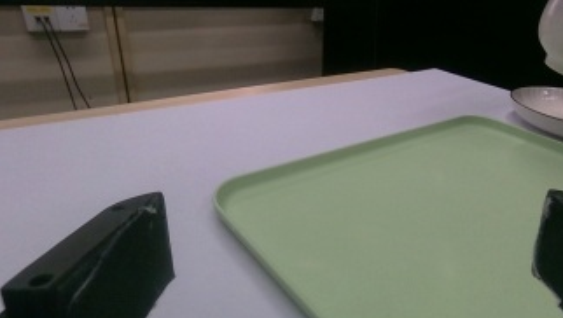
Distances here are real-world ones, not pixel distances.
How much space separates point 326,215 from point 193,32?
1503 millimetres

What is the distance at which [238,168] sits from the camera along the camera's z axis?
0.35 meters

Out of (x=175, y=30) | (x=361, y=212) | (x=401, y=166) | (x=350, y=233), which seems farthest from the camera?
(x=175, y=30)

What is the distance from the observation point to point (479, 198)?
0.31 metres

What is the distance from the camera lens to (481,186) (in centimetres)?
32.8

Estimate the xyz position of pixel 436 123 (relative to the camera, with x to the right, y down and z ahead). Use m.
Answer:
(0.182, -0.042, 0.435)

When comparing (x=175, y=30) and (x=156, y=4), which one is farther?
(x=175, y=30)

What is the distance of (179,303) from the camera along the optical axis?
210mm

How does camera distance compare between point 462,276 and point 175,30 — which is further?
point 175,30

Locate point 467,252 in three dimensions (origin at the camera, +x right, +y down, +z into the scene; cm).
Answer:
(12.8, 6.4, 24.8)

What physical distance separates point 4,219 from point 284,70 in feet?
5.77

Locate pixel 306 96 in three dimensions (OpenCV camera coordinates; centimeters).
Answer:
(3.7, -8.8, 54.6)

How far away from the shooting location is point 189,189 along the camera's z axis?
12.51 inches

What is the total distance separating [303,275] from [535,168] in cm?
28.6

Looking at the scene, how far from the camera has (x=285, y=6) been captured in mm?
1465

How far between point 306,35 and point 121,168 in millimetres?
1749

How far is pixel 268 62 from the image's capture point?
1.88 m

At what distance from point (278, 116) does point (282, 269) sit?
273mm

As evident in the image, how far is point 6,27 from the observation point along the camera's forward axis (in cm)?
126.3

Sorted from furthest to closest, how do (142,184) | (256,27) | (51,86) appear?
(256,27)
(51,86)
(142,184)

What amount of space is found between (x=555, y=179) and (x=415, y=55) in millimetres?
817

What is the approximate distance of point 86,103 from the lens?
1.47 m

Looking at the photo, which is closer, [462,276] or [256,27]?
[462,276]
